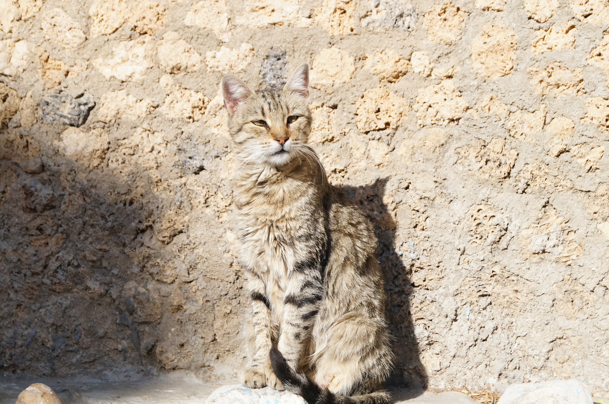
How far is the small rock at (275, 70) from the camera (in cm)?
207.0
